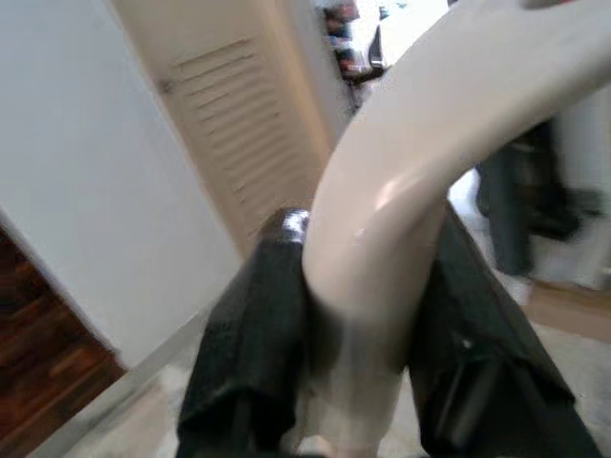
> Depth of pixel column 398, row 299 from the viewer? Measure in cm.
6.0 cm
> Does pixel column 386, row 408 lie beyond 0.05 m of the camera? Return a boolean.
true
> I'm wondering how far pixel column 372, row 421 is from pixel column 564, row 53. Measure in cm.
8.4 cm
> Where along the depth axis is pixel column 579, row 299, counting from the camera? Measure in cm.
84.8 cm
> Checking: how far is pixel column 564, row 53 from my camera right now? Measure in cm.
6.5 cm
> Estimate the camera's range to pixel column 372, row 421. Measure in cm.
9.1 cm
